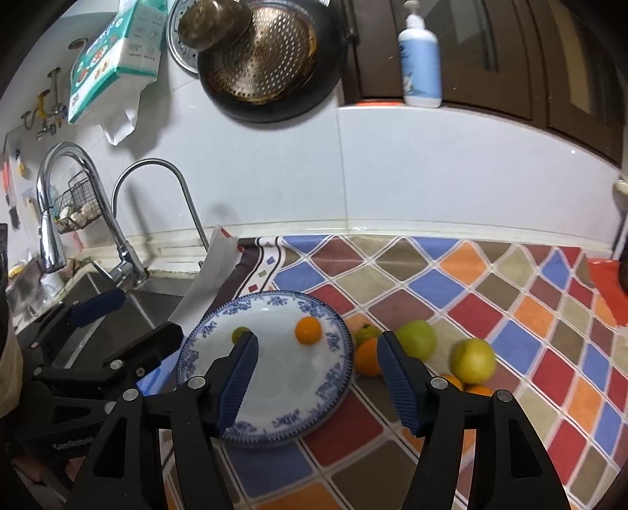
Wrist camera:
> If the orange at (308, 332) and the large green fruit at (417, 337) got mixed up and traded places, where would the orange at (308, 332) sit relative to the large green fruit at (417, 337) afterward, left or right?
right
> Is the claim 'the large green fruit at (417, 337) is not on the right side of the photo' correct?
no
